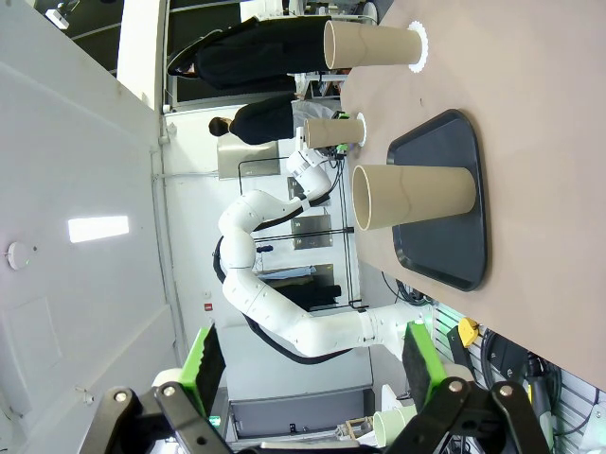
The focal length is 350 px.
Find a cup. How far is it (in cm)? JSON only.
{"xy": [392, 194], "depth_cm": 40.5}
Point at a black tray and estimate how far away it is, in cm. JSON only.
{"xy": [445, 250], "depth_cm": 53.4}
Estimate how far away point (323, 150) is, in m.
1.085
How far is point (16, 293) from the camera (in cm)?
154.0
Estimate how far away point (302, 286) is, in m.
3.994
